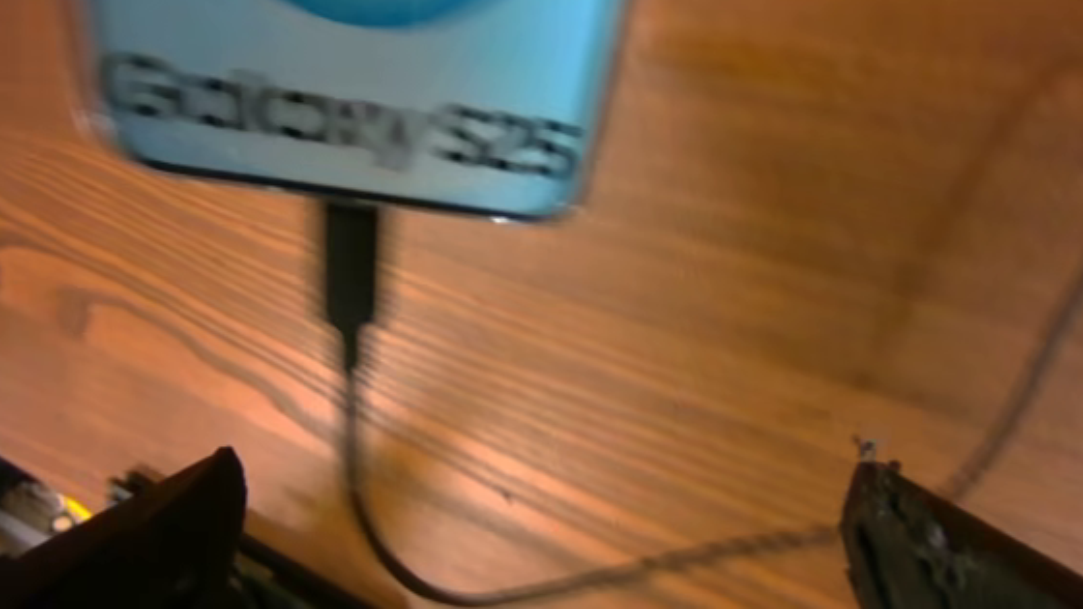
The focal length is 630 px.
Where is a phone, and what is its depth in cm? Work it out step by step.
Pixel: (339, 55)
Edge pixels: (87, 66), (610, 66)
Size in pixels = 610 − 87 = 523 px
Physical size ≈ 6.8 cm
Distance from the camera = focal length × physical size ÷ size in pixels = 630 × 6.8 ÷ 523 = 8.2 cm
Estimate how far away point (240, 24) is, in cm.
7.9
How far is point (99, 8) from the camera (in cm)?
7.8
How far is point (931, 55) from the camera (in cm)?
24.8
